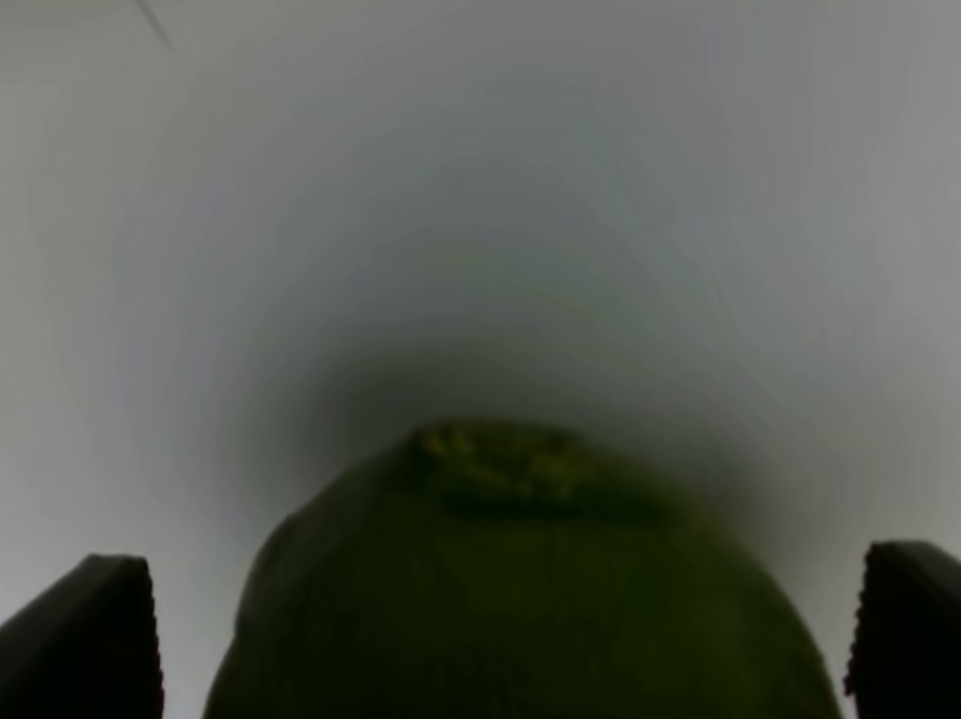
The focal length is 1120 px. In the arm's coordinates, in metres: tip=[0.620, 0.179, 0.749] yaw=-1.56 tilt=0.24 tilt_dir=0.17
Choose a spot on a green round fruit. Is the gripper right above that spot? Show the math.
Green round fruit: at (512, 604)
Going straight down, the gripper lands at: (505, 587)
Error right in the picture ~ 0.000 m
Error up in the picture ~ 0.007 m
Picture right, in the arm's axes = (cos(yaw), sin(yaw)) = (cos(-1.56), sin(-1.56)) = (0.011, -1.000)
Picture up, in the arm's axes = (-sin(yaw), cos(yaw)) = (1.000, 0.011)
Move = error right * picture right + error up * picture up = 0.000 * (0.011, -1.000) + 0.007 * (1.000, 0.011) = (0.007, 0.000) m
Target = tip + move = (0.620, 0.179) + (0.007, 0.000) = (0.627, 0.179) m
Distance to move = sqrt(0.007**2 + 0.000**2) = 0.007 m
Lined up (within 0.02 m)? 0.007 < 0.02, so yes
